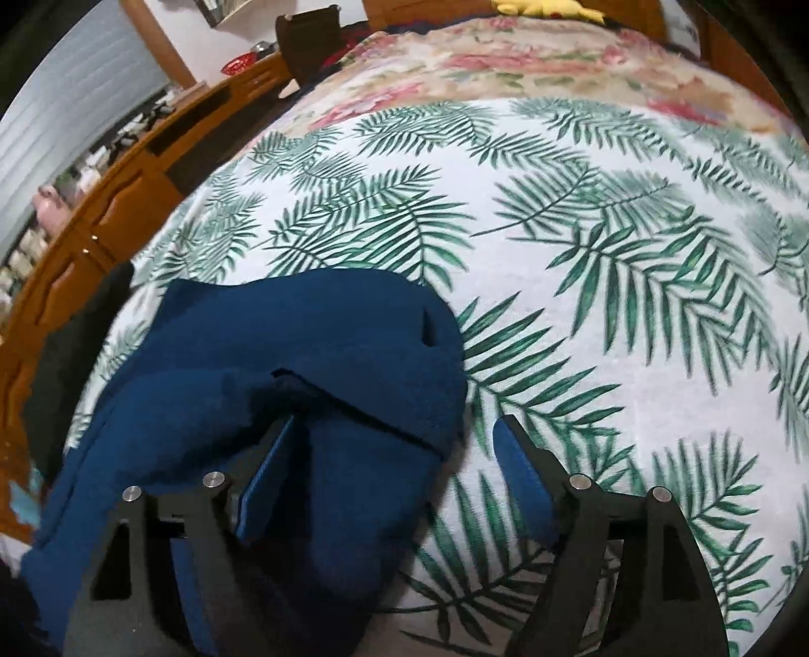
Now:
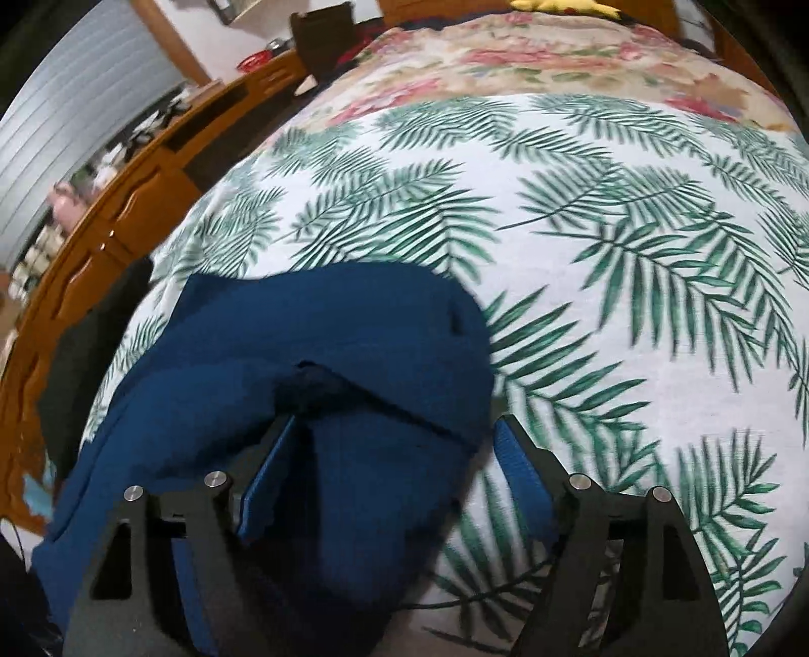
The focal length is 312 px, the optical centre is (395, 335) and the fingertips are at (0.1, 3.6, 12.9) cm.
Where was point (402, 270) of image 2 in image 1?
[376, 277]
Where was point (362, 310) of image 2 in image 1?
[336, 318]
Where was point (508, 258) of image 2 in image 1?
[484, 264]
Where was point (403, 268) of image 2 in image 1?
[377, 274]
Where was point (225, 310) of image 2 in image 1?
[211, 311]
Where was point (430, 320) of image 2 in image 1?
[402, 328]
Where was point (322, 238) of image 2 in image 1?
[299, 245]
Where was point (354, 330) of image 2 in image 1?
[327, 338]
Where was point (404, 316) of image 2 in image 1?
[377, 323]
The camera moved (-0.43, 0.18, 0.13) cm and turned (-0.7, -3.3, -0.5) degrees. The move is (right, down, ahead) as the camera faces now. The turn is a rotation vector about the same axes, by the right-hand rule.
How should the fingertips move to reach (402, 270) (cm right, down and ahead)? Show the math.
Same point in image 1: (376, 277)
Lens distortion: small
Corrected for the turn = (376, 277) rotated by (0.7, 3.3, 0.5) degrees = (394, 273)
Disparity in x = 394 - 402 = -8 px, too small to triangulate
Depth ≈ 16.7 cm
Right of the camera = (x - centre x) × depth / focal length = (402 - 395) × 16.7 / 312 = 0.4 cm
Down from the camera = (y - centre y) × depth / focal length = (270 - 335) × 16.7 / 312 = -3.5 cm
From the fingertips = (right, down, depth) - fingertips = (0.4, -3.5, 16.7) - (0.1, 3.6, 12.9) = (0.3, -7.1, 3.8) cm
Between the fingers? no
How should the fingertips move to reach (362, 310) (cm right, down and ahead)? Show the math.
Same point in image 1: (336, 318)
Lens distortion: small
Corrected for the turn = (336, 318) rotated by (0.7, 3.3, 0.5) degrees = (355, 314)
Disparity in x = 355 - 362 = -7 px, too small to triangulate
Depth ≈ 15.4 cm
Right of the camera = (x - centre x) × depth / focal length = (362 - 395) × 15.4 / 312 = -1.6 cm
Down from the camera = (y - centre y) × depth / focal length = (310 - 335) × 15.4 / 312 = -1.2 cm
From the fingertips = (right, down, depth) - fingertips = (-1.6, -1.2, 15.4) - (0.1, 3.6, 12.9) = (-1.7, -4.8, 2.5) cm
Between the fingers? no
